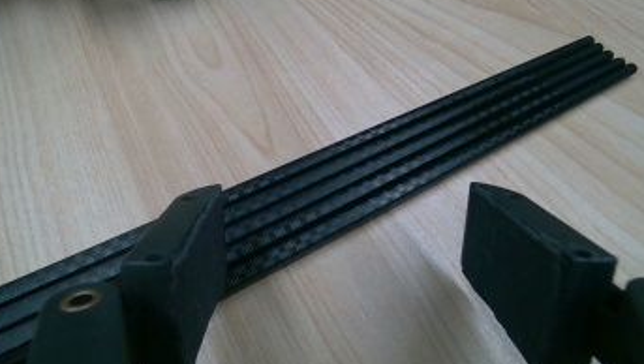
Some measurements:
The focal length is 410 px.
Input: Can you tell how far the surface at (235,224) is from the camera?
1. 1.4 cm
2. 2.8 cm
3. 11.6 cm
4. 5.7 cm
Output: 3
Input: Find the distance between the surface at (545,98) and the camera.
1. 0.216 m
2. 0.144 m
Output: 2
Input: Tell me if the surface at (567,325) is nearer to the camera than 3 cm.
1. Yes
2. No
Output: 2
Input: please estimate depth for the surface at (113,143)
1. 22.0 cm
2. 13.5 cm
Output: 2
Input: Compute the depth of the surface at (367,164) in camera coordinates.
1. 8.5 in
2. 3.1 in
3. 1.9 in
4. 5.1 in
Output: 4
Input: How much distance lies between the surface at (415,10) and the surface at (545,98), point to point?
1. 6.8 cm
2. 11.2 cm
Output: 1
